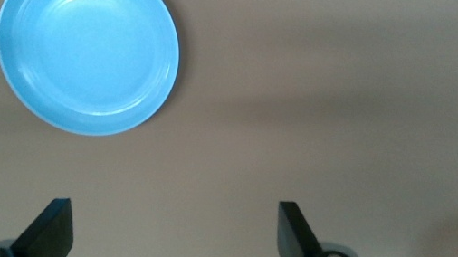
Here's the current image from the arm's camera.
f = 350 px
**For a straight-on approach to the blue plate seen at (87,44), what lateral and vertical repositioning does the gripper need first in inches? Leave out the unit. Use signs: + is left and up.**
5, 3

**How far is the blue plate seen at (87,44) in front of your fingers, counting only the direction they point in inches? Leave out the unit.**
9

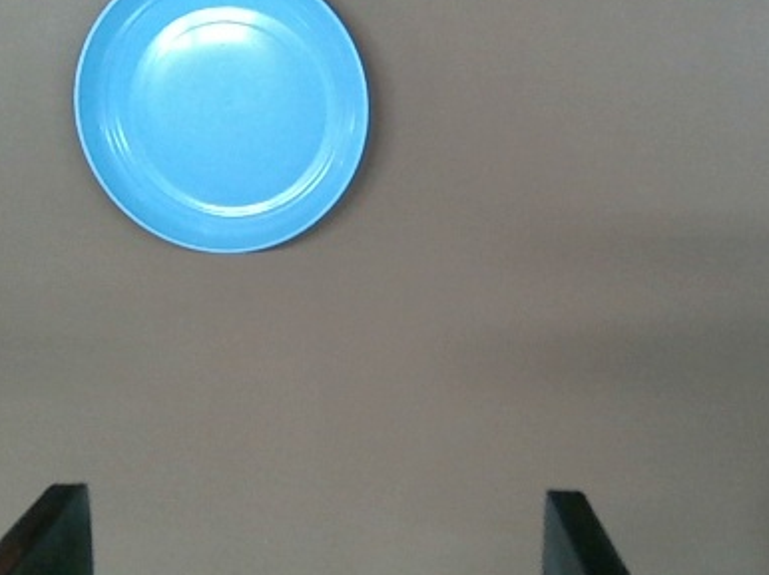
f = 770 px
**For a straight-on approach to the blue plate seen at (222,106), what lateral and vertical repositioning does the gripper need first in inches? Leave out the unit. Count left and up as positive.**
4, 4

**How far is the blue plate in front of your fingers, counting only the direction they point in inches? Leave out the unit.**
15

